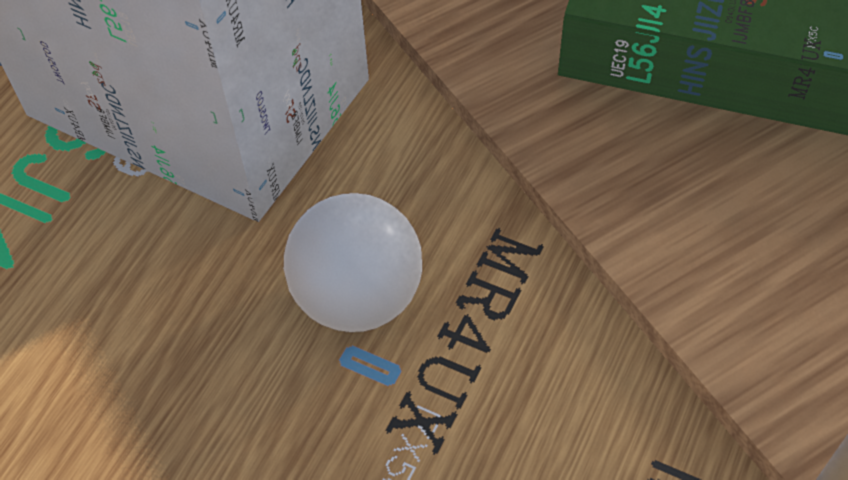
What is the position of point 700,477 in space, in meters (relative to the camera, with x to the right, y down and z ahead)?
(0.075, 0.064, 0.298)

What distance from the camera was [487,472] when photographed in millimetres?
300

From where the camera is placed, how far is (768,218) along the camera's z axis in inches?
13.21

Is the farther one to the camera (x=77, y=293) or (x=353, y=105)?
(x=353, y=105)

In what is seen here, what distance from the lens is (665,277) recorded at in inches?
12.78

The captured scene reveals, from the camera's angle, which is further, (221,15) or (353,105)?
(353,105)

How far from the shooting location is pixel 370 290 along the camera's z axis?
29.8cm

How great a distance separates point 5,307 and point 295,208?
0.093m

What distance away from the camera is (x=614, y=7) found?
349 mm

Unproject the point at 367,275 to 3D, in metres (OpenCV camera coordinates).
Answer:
(-0.015, 0.010, 0.297)

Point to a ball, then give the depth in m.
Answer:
(353, 262), 0.296 m

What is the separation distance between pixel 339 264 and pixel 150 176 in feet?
0.320

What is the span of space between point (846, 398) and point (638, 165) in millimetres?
95

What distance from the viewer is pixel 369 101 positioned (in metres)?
0.377

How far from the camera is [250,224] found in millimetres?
349

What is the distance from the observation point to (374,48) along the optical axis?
0.391 m

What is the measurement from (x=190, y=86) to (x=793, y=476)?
194mm

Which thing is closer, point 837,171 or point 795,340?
point 795,340
